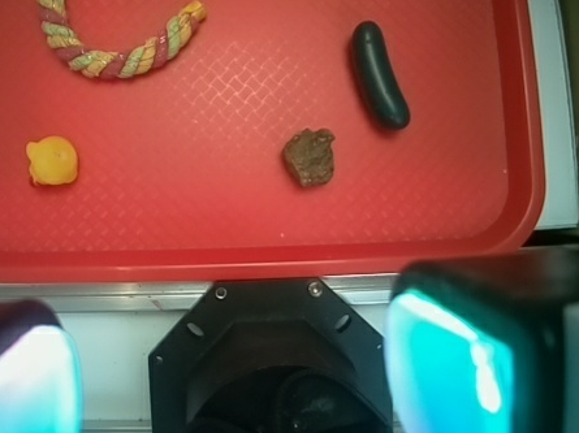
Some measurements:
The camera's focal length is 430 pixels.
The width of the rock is 30 mm.
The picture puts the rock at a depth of 251 mm.
